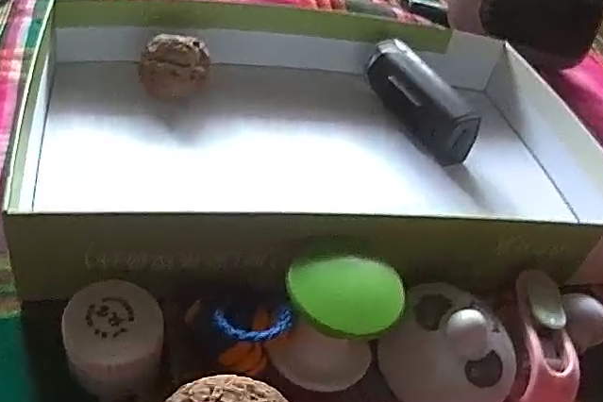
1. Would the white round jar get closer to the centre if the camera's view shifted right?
no
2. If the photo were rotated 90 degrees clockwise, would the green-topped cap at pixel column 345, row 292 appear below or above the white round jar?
below
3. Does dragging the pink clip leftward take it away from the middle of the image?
no
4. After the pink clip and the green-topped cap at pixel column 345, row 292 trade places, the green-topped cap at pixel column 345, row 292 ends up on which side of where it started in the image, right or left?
right
